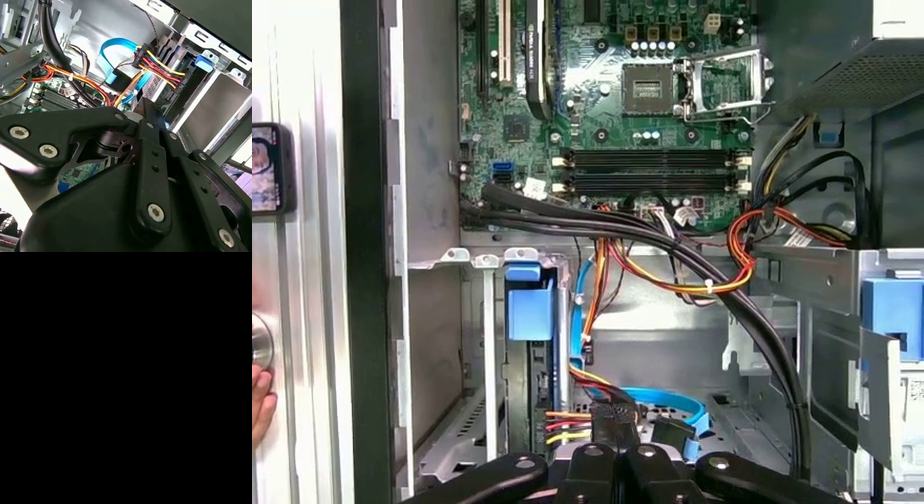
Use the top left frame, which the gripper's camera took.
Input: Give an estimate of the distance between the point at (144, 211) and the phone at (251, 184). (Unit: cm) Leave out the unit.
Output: 51.7
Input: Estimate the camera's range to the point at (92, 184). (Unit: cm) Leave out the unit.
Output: 7.2
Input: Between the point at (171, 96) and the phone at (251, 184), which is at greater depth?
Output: phone at (251, 184)
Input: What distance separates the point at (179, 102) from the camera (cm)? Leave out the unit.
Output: 21.6
